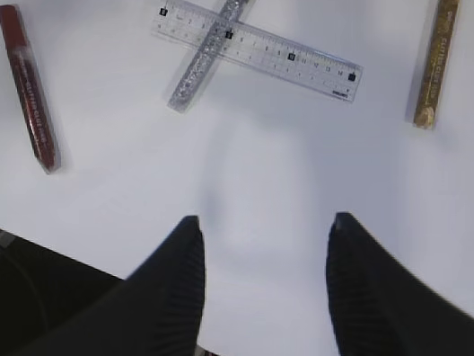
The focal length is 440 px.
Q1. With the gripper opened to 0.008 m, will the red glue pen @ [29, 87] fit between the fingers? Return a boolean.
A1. false

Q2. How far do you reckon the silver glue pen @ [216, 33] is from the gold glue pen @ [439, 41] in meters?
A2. 0.169

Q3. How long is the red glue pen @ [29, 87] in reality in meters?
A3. 0.131

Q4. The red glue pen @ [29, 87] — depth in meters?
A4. 0.331

